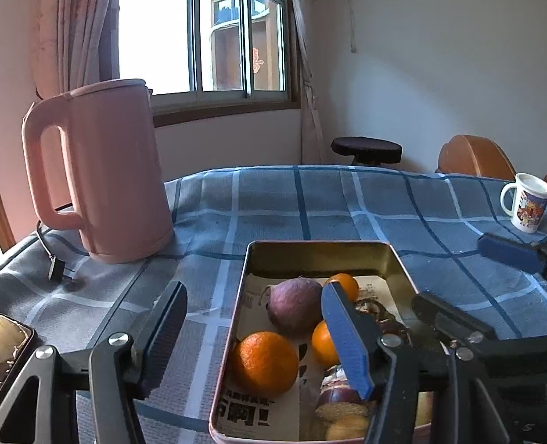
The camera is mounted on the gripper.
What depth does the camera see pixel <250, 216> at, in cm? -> I'd estimate 40.2 cm.
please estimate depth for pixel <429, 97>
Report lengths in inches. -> Looks like 77.9 in.
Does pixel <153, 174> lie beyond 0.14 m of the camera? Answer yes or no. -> Yes
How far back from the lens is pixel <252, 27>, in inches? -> That's 66.3 in.
